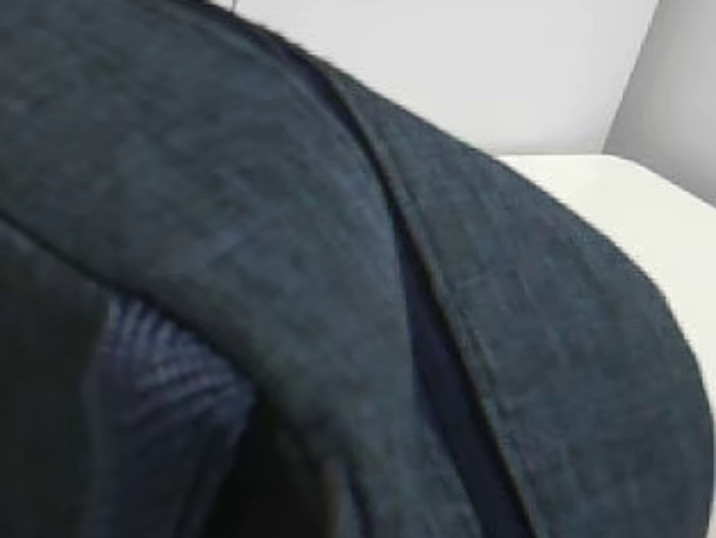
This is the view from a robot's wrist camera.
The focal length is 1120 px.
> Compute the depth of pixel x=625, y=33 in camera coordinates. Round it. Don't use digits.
ninety centimetres
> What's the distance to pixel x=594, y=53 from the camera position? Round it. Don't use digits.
eighty-eight centimetres
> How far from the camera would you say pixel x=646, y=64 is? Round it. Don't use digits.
ninety centimetres
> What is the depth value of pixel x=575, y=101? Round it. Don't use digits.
ninety centimetres
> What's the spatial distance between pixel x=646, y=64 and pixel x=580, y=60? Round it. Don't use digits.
six centimetres
